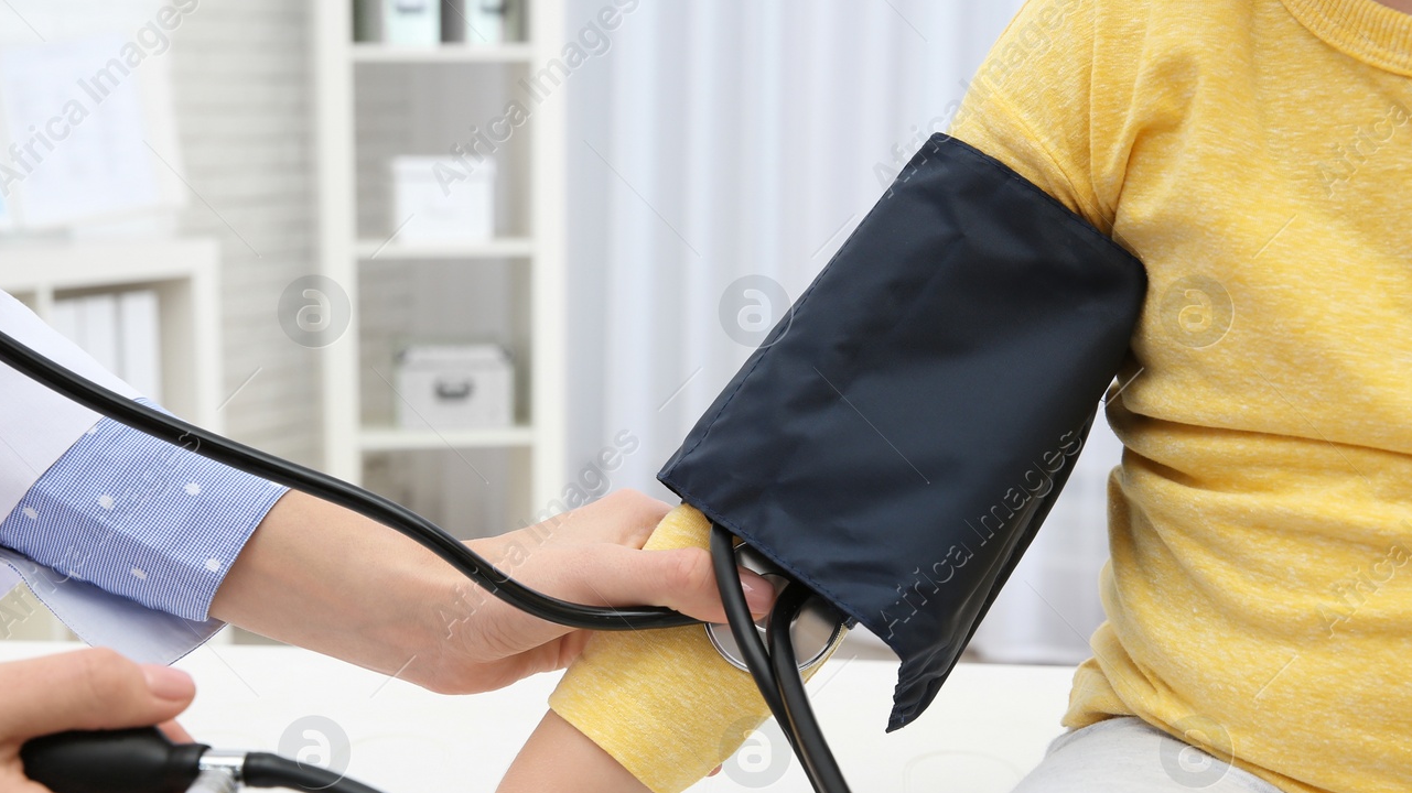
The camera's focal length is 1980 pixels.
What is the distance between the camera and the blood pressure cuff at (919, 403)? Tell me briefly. Roughly 60.5 cm.
